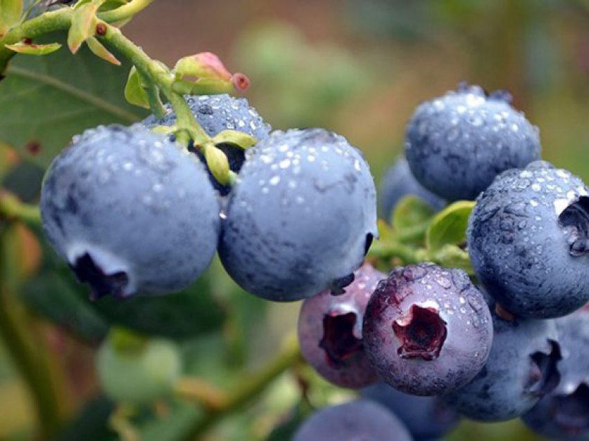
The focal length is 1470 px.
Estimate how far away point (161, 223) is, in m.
0.125
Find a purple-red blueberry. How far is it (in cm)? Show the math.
Pixel: (427, 330)
Opposite edges: (412, 265), (441, 392)
Size in pixels = sqrt((441 - 412)**2 + (392 - 265)**2) = 130 px
Physical size ~ 1.3 cm
Depth = focal length * physical size / size in pixels = 1470 * 1.3 / 130 = 14.7 cm
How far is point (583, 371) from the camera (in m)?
0.160
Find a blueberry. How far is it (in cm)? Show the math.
Pixel: (129, 211)
Opposite edges: (53, 160), (207, 264)
Size in pixels = sqrt((207 - 53)**2 + (264 - 160)**2) = 186 px
Physical size ~ 1.6 cm
Depth = focal length * physical size / size in pixels = 1470 * 1.6 / 186 = 12.6 cm
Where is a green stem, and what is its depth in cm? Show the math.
Pixel: (157, 80)
Opposite edges: (107, 24), (208, 141)
Size in pixels = sqrt((208 - 107)**2 + (141 - 24)**2) = 155 px
Physical size ~ 1.4 cm
Depth = focal length * physical size / size in pixels = 1470 * 1.4 / 155 = 13.3 cm
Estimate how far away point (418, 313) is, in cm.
14.0
